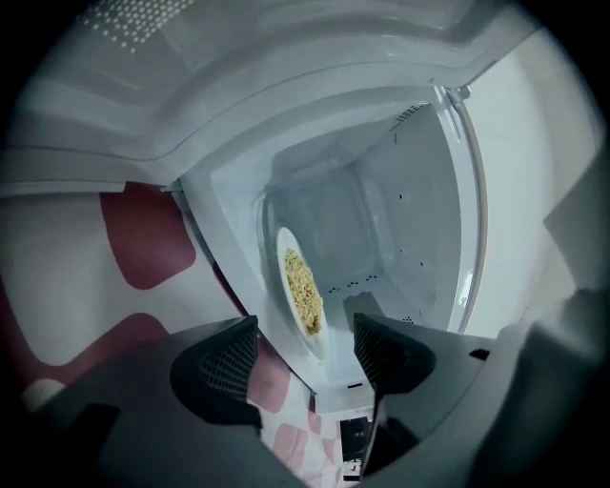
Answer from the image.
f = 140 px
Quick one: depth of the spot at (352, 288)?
It's roughly 333 mm from the lens.
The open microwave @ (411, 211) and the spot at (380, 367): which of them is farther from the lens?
I'd go with the open microwave @ (411, 211).
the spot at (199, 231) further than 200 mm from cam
No
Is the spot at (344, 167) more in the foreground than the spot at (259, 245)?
No
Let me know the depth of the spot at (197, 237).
Maybe 112 mm.
